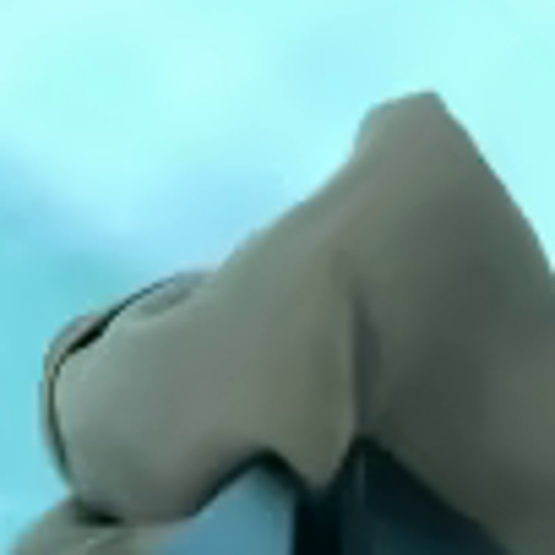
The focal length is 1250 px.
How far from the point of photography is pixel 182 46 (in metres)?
0.555

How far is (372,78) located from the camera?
0.546 meters

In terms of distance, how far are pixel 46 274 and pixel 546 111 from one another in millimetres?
227

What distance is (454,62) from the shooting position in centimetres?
54.6

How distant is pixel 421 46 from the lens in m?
0.548

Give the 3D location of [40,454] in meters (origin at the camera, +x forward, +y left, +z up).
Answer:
(0.514, 0.096, -0.072)

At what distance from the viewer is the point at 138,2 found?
1.842 feet

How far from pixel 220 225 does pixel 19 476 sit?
13.2 centimetres

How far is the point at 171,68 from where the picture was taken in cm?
55.3

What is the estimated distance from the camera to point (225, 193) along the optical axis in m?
0.537

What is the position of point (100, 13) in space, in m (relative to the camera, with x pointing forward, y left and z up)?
(0.561, 0.080, 0.119)

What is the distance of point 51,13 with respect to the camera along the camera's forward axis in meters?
0.563

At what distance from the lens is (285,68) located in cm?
54.9

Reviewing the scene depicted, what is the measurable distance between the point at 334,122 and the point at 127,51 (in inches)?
3.88

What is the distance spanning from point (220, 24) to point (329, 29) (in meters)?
0.049

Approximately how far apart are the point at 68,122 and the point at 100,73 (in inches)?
1.05

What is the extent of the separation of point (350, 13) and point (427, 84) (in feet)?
0.158

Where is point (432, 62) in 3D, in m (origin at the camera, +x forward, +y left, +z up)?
(0.546, -0.069, 0.095)
